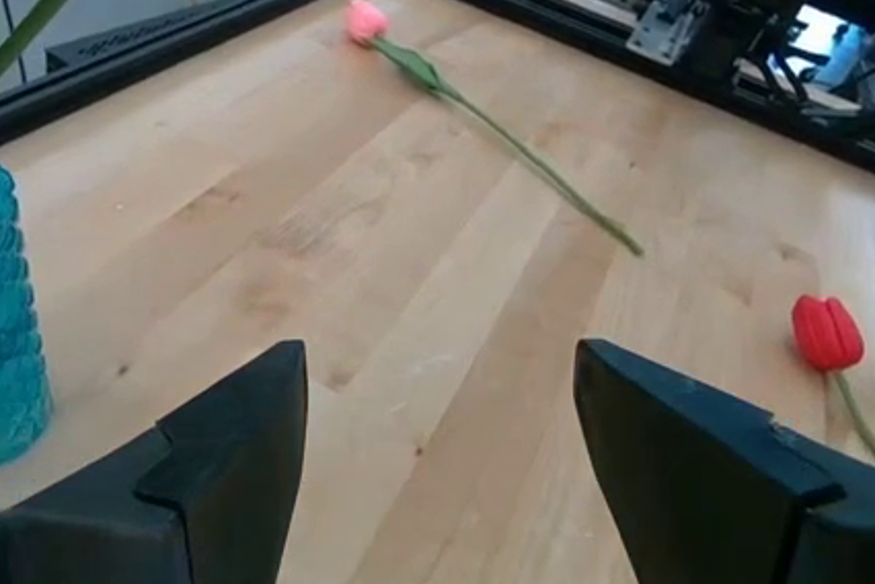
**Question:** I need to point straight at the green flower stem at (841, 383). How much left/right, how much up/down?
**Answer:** Right 10.5 inches, then down 5.8 inches

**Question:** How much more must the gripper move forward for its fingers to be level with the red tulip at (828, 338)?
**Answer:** 10.1 inches

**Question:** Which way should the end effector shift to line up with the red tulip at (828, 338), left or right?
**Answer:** Right

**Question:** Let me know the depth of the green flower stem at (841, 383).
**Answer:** 15.6 inches

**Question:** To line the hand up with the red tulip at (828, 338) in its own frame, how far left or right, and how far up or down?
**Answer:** Right 10.1 inches, then down 4.7 inches

